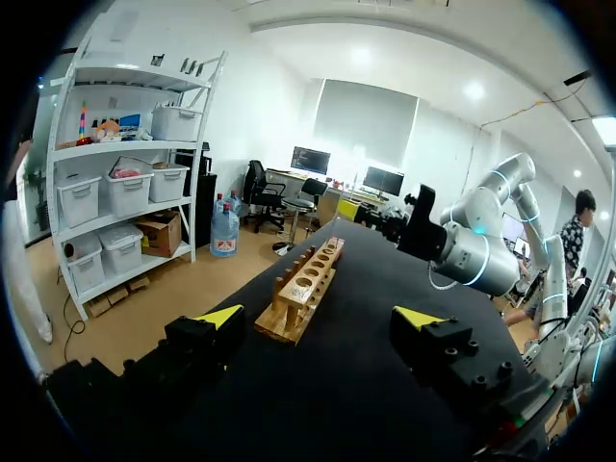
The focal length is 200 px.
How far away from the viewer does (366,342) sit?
291 millimetres

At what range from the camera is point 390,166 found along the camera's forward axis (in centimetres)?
263.1

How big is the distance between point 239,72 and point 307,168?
5.606 ft

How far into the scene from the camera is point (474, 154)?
2.087 metres

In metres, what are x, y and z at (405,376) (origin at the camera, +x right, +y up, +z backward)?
(0.131, -0.210, -0.226)

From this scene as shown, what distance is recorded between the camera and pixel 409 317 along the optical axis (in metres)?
0.089

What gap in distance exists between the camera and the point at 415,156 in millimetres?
2455

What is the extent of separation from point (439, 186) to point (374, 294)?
2.681 m

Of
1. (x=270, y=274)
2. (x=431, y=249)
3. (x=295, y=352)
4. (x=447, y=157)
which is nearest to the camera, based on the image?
(x=295, y=352)

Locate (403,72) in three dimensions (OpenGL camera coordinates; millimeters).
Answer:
(1015, 1913, -1649)

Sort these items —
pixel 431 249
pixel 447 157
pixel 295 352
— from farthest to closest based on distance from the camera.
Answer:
1. pixel 447 157
2. pixel 431 249
3. pixel 295 352

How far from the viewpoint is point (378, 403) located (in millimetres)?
180

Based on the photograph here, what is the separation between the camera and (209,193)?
1.664 m

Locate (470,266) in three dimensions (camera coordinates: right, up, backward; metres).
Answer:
(0.253, -0.051, -0.264)

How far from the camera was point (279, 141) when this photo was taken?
2796 mm

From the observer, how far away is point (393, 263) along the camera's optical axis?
633mm

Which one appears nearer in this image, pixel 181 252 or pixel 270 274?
pixel 270 274

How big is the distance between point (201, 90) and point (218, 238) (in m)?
1.281

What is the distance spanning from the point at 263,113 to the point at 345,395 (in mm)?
2811

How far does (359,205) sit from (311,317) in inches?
7.87

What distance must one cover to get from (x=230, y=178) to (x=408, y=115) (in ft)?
8.382

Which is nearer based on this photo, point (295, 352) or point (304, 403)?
point (304, 403)

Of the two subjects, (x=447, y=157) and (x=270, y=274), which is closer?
(x=270, y=274)
